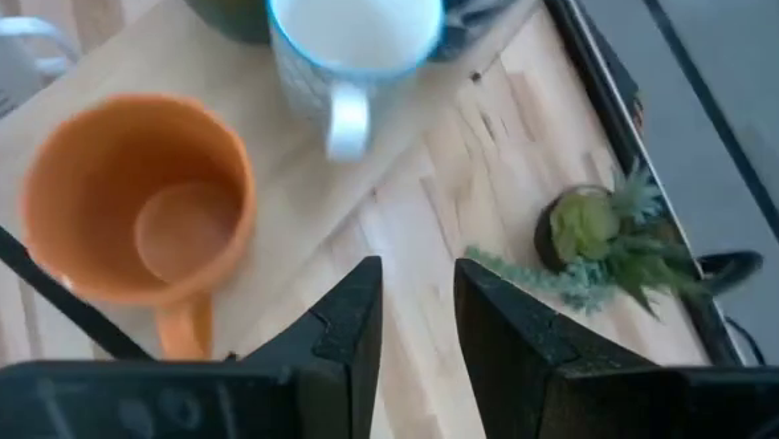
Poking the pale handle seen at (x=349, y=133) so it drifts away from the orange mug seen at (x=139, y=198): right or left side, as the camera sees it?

left

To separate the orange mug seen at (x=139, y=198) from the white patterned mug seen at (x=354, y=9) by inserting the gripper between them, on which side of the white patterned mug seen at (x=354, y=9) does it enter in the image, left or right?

left

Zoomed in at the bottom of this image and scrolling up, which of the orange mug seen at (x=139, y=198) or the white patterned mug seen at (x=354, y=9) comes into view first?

the orange mug

